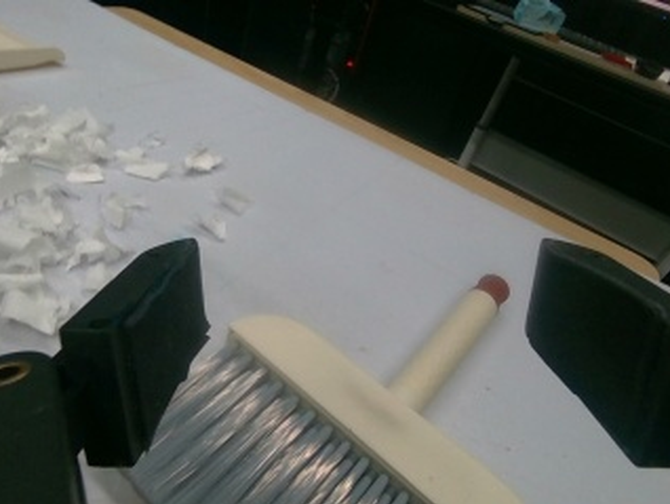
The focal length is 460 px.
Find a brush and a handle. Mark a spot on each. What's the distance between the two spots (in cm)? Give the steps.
Brush: at (285, 431), depth ≈ 18.8 cm
Handle: at (430, 365), depth ≈ 24.9 cm
Difference across the image ≈ 7.4 cm
Depth difference = 24.9 - 18.8 = 6.1 cm
Total distance = √(difference across the image² + depth difference²) = √(7.4² + 6.1²) = 9.6 cm
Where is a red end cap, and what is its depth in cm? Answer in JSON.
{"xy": [494, 285], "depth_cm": 30.7}
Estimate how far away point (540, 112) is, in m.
1.513
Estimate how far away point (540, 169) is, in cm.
158.6
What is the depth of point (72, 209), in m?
0.277
